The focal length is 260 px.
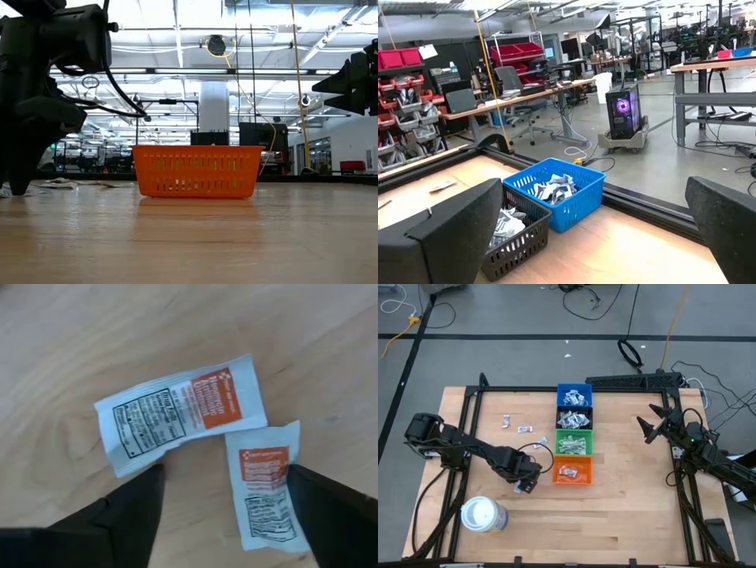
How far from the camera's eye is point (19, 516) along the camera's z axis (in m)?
0.120

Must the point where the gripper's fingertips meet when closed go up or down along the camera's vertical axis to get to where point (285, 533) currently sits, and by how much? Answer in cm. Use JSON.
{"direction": "down", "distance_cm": 3.1}

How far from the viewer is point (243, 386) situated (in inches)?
3.67

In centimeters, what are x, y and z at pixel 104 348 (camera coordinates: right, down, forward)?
(-2.9, -2.7, 9.0)

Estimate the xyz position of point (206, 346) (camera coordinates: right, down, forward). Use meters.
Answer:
(0.006, -0.028, 0.089)

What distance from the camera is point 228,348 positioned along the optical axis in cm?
8.9

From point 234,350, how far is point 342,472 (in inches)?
2.80

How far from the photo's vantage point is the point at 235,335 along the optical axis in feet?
0.287

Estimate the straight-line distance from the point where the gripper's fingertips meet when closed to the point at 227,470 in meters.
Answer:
0.002

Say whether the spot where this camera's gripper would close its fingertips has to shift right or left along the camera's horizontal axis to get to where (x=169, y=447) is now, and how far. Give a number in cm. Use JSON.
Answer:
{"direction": "left", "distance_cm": 2.3}

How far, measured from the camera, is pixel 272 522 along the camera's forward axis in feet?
0.382

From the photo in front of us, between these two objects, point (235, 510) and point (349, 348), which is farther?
point (235, 510)

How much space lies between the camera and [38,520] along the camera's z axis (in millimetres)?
120

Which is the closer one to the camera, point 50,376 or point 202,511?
point 50,376

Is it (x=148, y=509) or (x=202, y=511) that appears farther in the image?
(x=202, y=511)

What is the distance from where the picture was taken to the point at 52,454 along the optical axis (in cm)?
10.7

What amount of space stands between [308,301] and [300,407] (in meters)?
0.037

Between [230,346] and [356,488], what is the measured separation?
0.084 m

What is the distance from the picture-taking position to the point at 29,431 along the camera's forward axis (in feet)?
0.339

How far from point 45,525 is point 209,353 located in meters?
0.109

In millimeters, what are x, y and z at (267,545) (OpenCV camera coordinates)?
(38, 58, 121)

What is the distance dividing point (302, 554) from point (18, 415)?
14.3 cm

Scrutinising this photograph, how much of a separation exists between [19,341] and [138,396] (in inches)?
1.74

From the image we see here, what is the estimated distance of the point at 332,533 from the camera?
73mm

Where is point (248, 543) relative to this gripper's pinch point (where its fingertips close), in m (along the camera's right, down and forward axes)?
(0.013, 0.037, 0.012)
